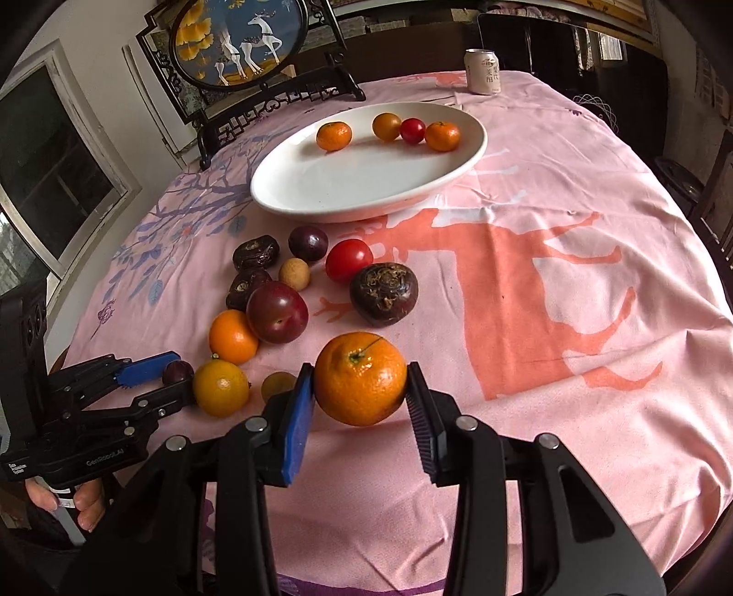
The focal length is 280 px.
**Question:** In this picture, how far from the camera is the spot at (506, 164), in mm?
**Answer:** 230 mm.

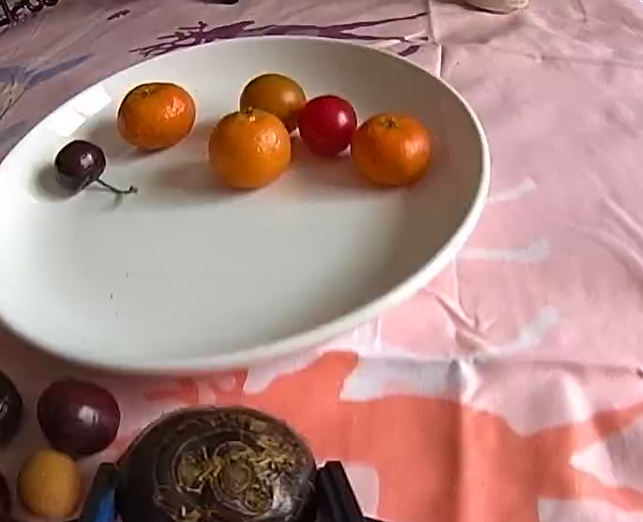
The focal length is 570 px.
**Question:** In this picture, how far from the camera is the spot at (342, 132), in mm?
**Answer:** 285 mm.

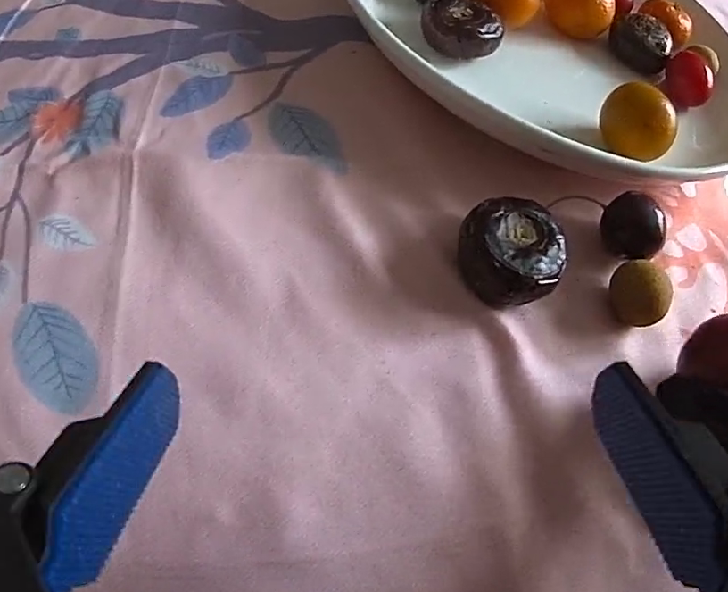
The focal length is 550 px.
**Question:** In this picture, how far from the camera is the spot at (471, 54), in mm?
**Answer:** 234 mm.

